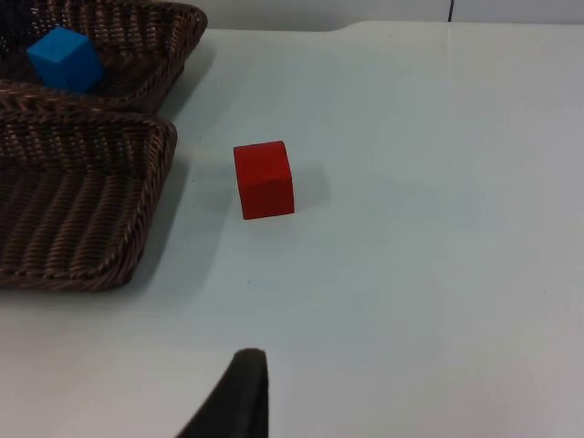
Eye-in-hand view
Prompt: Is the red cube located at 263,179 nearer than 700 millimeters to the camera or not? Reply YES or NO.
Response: YES

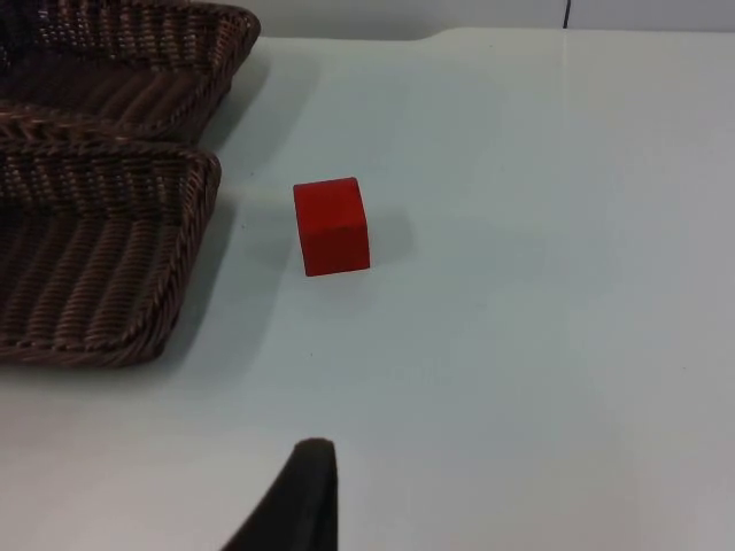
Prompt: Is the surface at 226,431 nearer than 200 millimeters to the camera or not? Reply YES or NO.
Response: NO

